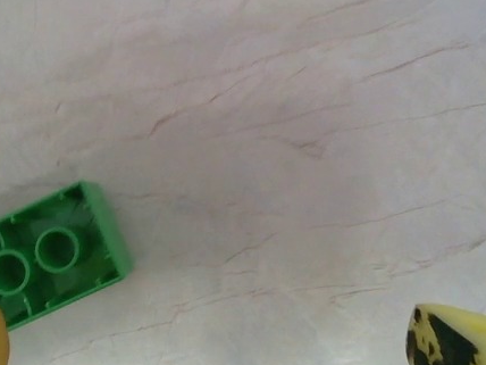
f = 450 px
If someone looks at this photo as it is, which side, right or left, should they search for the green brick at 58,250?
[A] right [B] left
B
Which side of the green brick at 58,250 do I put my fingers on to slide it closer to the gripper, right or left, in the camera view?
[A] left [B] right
A
